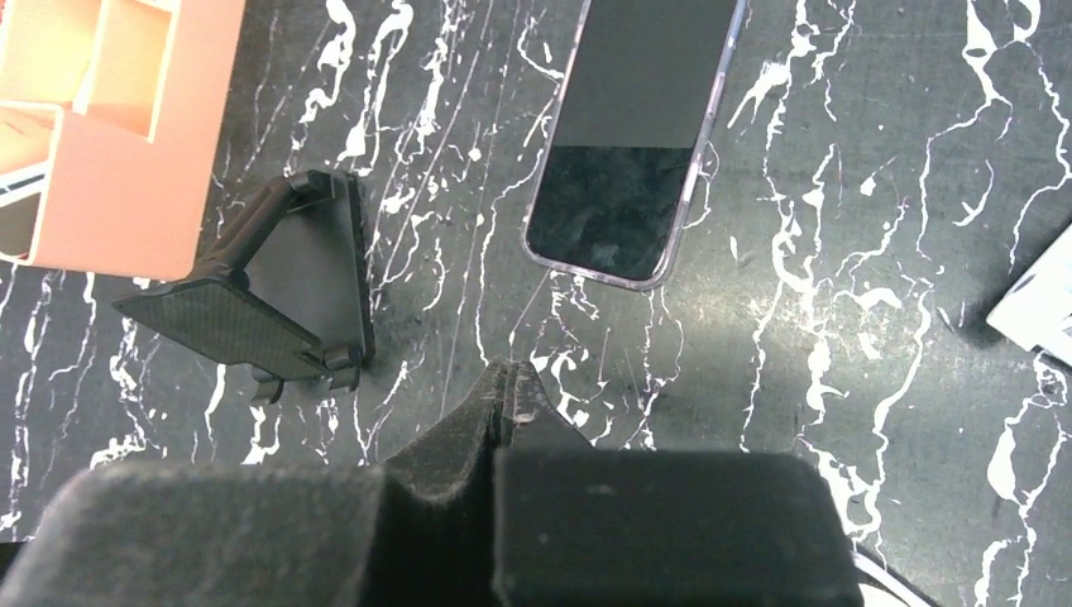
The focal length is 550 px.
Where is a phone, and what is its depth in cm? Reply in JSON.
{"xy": [649, 62], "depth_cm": 26.5}
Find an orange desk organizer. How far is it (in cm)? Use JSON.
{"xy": [116, 66], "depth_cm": 32.2}
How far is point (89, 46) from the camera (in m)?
0.34
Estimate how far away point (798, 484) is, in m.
0.03
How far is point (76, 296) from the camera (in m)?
0.40
